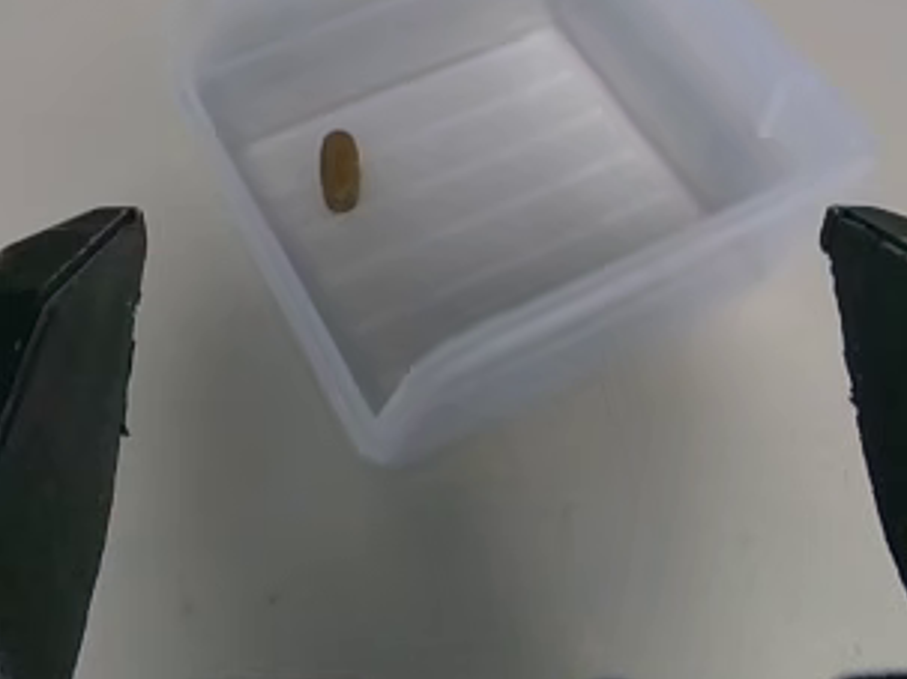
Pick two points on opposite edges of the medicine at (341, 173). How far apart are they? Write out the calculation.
Physical size ≈ 1.8 cm
Opposite edges: (341, 133), (341, 213)
Apparent size = 213 - 133 = 80 px
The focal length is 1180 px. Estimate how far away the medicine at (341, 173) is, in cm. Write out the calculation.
Distance from the camera = focal length · physical size / apparent size = 1180 · 1.8 / 80 = 26.6 cm
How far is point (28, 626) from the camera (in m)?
0.089
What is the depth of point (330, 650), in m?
0.210
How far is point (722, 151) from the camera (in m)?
0.276
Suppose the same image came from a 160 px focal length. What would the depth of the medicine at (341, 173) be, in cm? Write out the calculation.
Distance from the camera = focal length · physical size / apparent size = 160 · 1.8 / 80 = 3.6 cm
